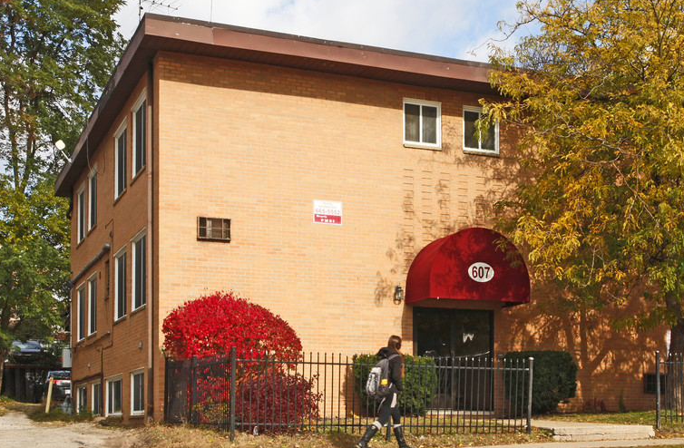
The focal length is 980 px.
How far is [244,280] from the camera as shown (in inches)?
740

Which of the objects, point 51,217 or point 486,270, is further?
point 51,217

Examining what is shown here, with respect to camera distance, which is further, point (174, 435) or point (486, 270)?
point (486, 270)

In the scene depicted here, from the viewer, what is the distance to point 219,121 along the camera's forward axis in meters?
19.1

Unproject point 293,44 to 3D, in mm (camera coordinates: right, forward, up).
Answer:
(-947, 19117, 3506)

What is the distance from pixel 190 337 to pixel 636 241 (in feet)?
25.9

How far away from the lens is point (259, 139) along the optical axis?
19310mm

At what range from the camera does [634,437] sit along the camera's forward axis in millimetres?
16121

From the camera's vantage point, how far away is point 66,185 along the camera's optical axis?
3283cm

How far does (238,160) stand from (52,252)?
25715mm

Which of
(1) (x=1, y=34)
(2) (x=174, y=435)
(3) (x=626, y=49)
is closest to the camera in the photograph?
(2) (x=174, y=435)

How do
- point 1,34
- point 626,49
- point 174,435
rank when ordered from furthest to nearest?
1. point 1,34
2. point 626,49
3. point 174,435

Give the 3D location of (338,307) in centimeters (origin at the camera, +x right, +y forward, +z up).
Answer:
(-6, 1944, -166)

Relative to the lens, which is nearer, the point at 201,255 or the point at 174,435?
the point at 174,435

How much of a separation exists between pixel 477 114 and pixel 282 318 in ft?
20.7

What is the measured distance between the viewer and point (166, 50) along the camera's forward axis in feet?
61.9

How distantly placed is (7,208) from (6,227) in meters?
0.83

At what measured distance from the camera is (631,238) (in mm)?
16911

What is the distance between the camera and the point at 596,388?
21.2m

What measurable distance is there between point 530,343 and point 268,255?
608 centimetres

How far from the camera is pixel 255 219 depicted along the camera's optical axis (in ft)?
62.6

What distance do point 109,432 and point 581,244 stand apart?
382 inches

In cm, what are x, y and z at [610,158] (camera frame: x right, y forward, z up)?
(500, 1792, 122)
